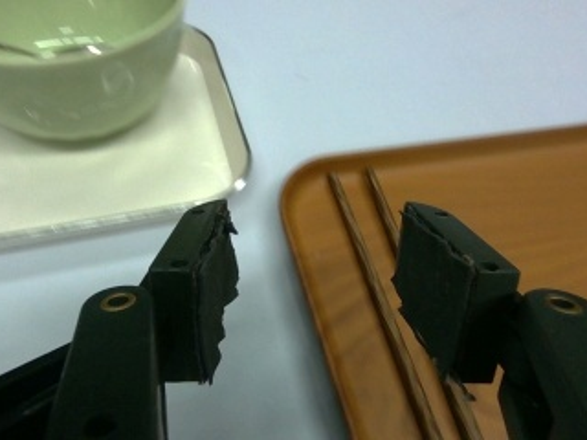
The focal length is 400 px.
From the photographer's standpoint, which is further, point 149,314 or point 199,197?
point 199,197

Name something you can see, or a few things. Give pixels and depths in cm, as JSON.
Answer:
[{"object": "chopsticks", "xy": [362, 248], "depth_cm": 18.6}]

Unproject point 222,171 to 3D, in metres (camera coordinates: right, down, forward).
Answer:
(-0.037, -0.026, 0.209)

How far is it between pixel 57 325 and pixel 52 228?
0.040 meters

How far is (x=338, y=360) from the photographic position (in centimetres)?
15.5

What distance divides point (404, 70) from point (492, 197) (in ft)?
0.393

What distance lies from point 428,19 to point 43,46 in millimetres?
289

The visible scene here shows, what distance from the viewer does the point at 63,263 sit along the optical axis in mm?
169

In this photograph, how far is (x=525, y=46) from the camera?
32.9cm

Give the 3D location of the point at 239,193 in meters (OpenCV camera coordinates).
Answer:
(-0.028, -0.014, 0.204)

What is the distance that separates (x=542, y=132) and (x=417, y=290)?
0.680 feet

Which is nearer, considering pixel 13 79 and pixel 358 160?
pixel 13 79

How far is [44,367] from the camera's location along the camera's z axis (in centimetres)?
6.1

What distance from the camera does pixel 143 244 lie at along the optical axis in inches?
7.04

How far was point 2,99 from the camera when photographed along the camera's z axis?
0.515 ft

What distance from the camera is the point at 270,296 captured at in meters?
0.174

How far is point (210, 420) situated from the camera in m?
0.142

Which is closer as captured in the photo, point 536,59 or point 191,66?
point 191,66
